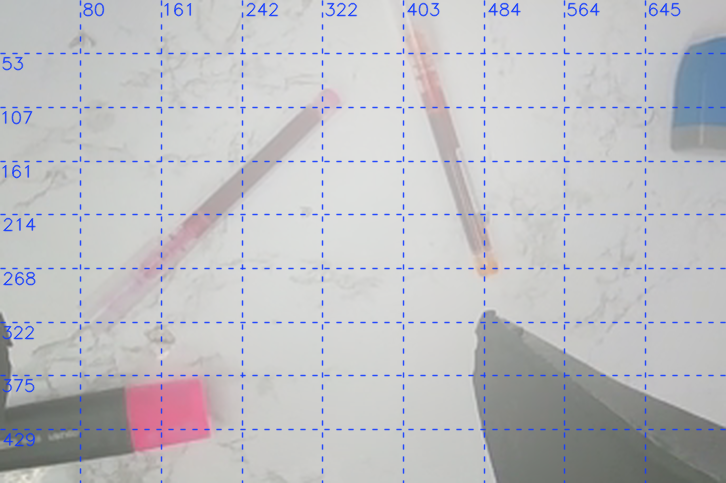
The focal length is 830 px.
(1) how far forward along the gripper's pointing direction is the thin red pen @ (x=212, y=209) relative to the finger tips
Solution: Around 14.8cm.
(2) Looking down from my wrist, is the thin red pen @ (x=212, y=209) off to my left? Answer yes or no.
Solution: Yes.
